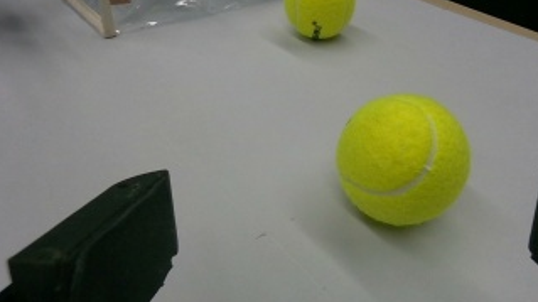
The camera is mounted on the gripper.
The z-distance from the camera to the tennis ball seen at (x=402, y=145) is 15.7 cm.
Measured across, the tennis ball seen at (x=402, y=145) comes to 6.1 cm.
